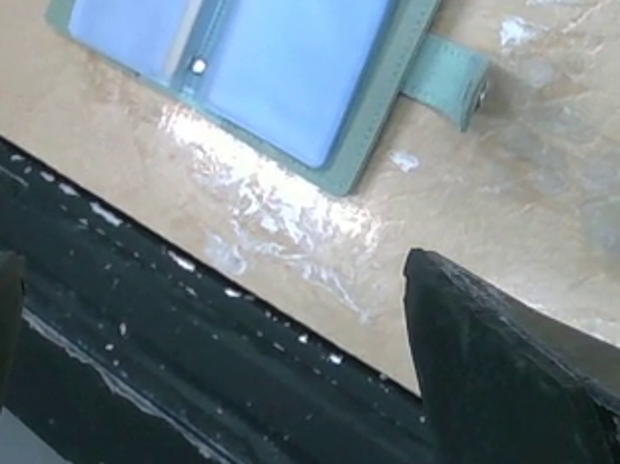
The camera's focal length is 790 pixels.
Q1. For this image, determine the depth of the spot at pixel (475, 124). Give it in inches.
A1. 10.2 inches

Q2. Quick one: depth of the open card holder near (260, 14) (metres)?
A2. 0.274 metres

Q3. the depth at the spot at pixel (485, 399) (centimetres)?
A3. 11.1 centimetres

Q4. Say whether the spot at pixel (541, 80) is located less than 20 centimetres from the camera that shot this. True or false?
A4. false

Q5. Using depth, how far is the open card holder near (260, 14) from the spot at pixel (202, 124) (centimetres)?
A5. 5.2 centimetres

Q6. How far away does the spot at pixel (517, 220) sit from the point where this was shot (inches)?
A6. 10.1 inches

